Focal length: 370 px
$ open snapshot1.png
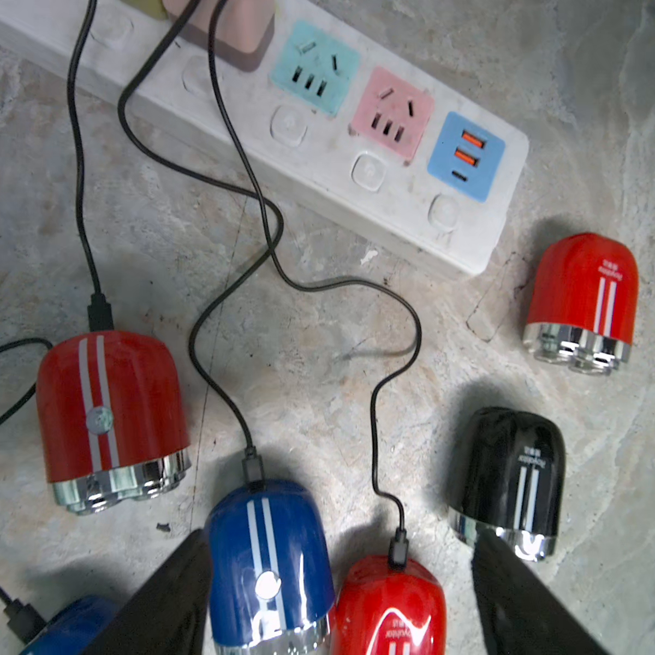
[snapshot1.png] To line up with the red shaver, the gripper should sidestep right.
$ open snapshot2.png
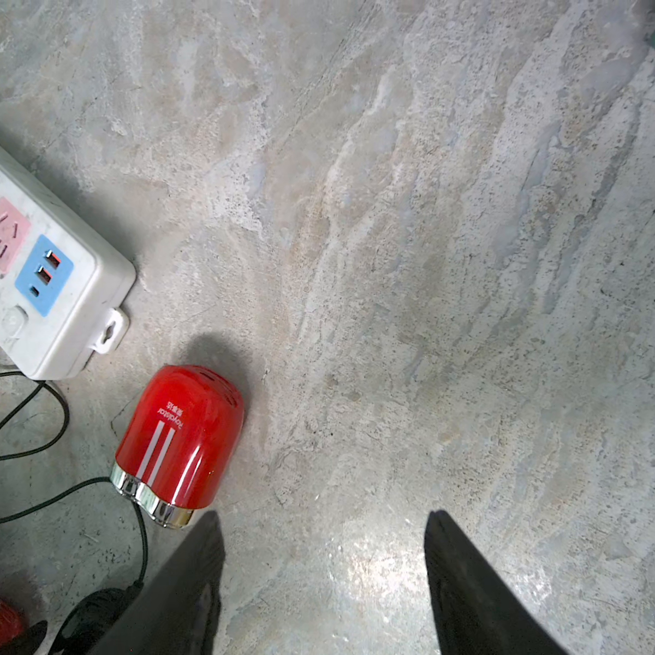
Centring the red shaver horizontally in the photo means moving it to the right.
